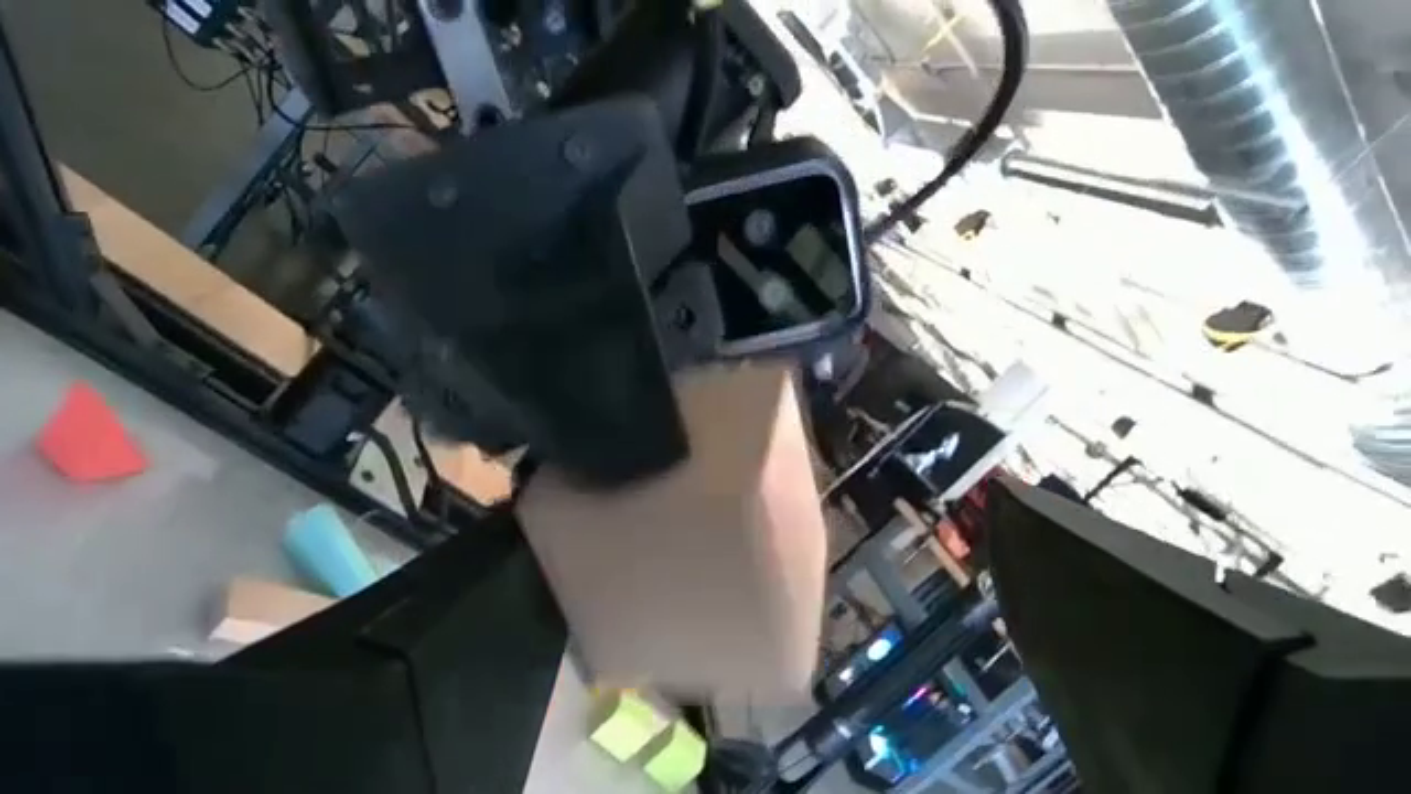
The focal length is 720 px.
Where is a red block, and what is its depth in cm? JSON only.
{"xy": [84, 442], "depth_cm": 34.3}
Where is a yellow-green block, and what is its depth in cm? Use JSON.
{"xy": [673, 764], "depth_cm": 49.7}
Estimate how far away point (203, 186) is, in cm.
167.8
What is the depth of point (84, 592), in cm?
30.9
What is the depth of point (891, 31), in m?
3.796
